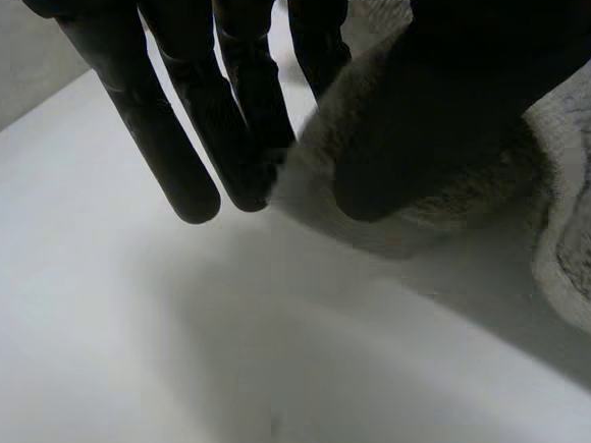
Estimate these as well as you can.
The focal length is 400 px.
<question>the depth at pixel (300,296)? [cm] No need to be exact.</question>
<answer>27 cm</answer>
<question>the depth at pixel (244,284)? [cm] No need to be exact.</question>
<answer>29 cm</answer>
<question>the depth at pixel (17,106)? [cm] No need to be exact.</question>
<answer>54 cm</answer>
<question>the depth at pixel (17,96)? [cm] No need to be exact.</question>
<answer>54 cm</answer>
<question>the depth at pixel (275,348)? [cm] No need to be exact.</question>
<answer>26 cm</answer>
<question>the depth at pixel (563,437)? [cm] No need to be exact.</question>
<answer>19 cm</answer>
